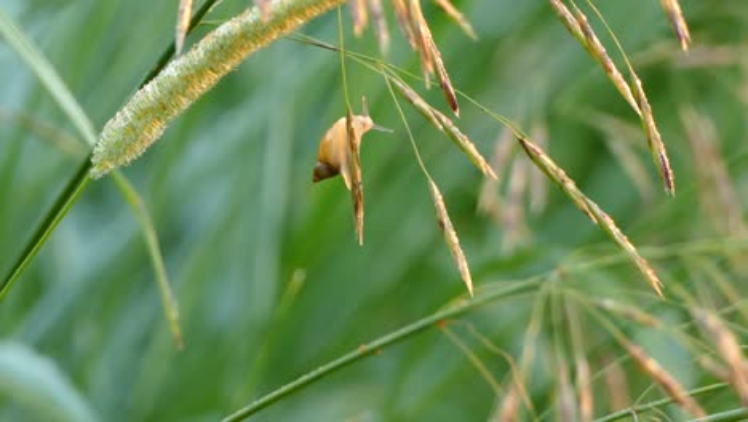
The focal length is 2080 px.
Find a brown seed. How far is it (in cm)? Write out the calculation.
Location: (590, 210)
Endpoints: (521, 138), (660, 294)
Apparent size = √((660 − 521)² + (294 − 138)²) = 209 px
True size ≈ 4.0 cm
Distance = focal length × true size ÷ apparent size = 2080 × 4.0 ÷ 209 = 39.8 cm
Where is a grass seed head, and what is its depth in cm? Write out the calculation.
Location: (654, 136)
Endpoints: (632, 71), (672, 194)
Apparent size = √((672 − 632)² + (194 − 71)²) = 129 px
True size ≈ 2.5 cm
Distance = focal length × true size ÷ apparent size = 2080 × 2.5 ÷ 129 = 40.3 cm
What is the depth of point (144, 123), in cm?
38.0
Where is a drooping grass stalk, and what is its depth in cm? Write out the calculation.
Location: (437, 202)
Endpoints: (382, 71), (472, 294)
Apparent size = √((472 − 382)² + (294 − 71)²) = 240 px
True size ≈ 4.7 cm
Distance = focal length × true size ÷ apparent size = 2080 × 4.7 ÷ 240 = 40.7 cm
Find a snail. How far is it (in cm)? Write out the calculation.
Location: (341, 147)
Endpoints: (318, 181), (366, 107)
Apparent size = √((366 − 318)² + (181 − 107)²) = 88 px
True size ≈ 1.7 cm
Distance = focal length × true size ÷ apparent size = 2080 × 1.7 ÷ 88 = 40.2 cm
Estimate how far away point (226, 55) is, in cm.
37.2
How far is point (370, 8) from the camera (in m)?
0.349
